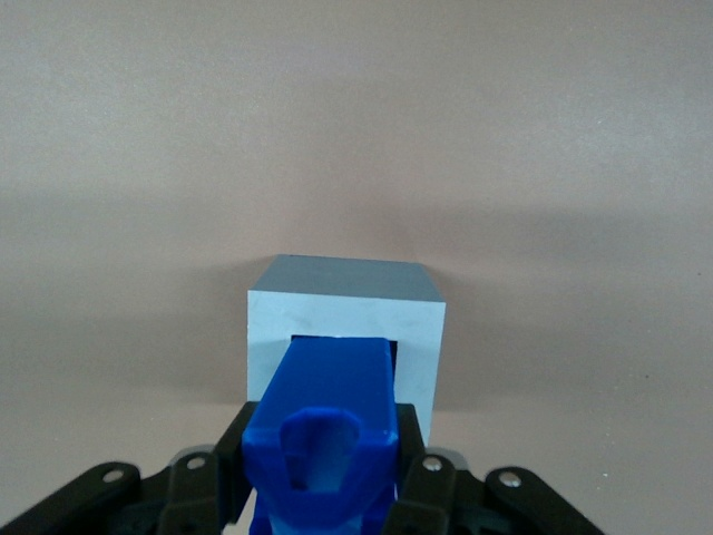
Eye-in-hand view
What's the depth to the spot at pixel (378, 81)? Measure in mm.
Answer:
248 millimetres
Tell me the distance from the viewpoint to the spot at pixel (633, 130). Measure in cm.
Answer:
25.9 centimetres
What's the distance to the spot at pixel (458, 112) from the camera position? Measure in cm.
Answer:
25.3 centimetres
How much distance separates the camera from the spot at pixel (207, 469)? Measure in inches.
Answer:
4.1 inches
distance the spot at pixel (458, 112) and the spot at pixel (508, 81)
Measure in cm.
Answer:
3.4 centimetres
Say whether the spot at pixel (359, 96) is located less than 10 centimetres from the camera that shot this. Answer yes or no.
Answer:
No
